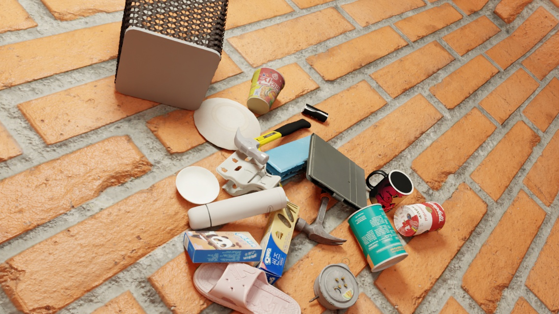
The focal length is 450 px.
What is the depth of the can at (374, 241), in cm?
114.1
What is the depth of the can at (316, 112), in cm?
137.5
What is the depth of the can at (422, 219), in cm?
125.7
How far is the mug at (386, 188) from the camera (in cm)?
126.4
